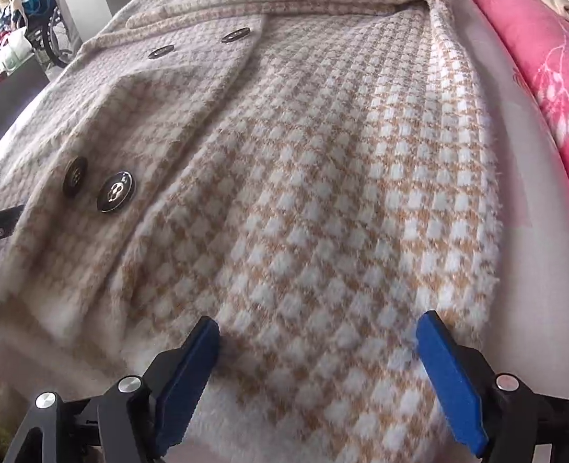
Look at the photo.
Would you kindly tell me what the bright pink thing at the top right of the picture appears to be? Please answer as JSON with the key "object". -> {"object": "pink fabric with a pale pattern"}
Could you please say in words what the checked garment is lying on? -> The checked garment is lying on a pale pinkish surface.
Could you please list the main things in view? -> Checked garment, dark buttons, gripper fingers, pink fabric
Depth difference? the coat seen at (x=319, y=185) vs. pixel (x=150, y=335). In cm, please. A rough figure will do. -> 2
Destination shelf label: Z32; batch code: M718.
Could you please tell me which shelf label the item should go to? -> The item should go to the shelf labelled Z32.
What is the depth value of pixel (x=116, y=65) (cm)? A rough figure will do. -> 29
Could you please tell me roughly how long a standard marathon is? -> A standard marathon is about 42.2 kilometres long.
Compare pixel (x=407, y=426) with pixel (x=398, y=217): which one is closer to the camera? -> pixel (x=407, y=426)
